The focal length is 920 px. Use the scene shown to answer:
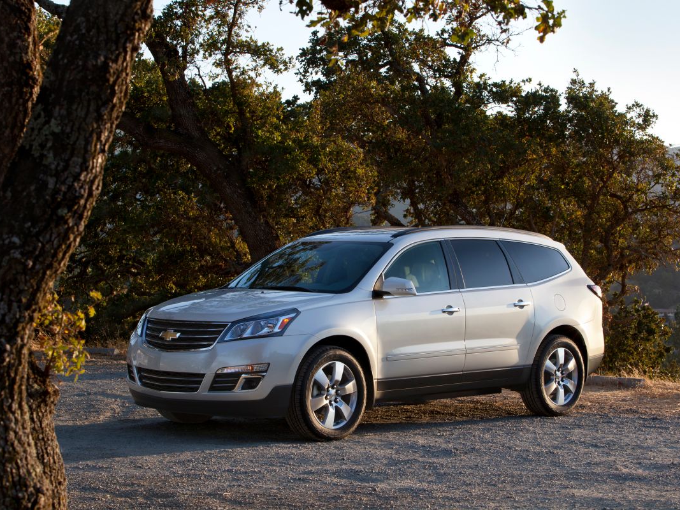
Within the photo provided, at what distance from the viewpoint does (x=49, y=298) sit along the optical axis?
4.54 m

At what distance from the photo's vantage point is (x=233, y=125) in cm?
1978

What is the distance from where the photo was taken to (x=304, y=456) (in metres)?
7.09

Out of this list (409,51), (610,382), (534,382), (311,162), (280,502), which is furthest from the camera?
(409,51)

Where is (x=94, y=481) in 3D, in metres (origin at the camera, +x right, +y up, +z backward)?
(-1.64, -1.51, -6.12)

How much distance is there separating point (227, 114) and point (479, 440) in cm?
1305

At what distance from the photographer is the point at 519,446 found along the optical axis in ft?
25.4

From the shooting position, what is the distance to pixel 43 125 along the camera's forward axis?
410 centimetres

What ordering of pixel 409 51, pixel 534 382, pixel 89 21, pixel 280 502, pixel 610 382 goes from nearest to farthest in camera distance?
1. pixel 89 21
2. pixel 280 502
3. pixel 534 382
4. pixel 610 382
5. pixel 409 51

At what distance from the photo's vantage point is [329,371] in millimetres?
7902

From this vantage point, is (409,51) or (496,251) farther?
(409,51)

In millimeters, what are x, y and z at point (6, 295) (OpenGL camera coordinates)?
(-1473, -178, -4054)

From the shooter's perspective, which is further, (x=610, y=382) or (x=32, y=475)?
(x=610, y=382)

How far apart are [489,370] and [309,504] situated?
3868 millimetres

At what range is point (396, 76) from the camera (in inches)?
892

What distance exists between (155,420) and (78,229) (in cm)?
526

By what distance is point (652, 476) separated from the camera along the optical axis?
664 centimetres

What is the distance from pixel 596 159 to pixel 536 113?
1.83 metres

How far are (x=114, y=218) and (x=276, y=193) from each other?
354cm

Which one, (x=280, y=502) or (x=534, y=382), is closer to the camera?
(x=280, y=502)

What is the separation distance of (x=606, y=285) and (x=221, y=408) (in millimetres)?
19495

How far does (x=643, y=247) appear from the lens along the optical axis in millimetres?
24157

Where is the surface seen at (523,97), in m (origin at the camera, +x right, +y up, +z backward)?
(4.48, 3.83, -22.51)
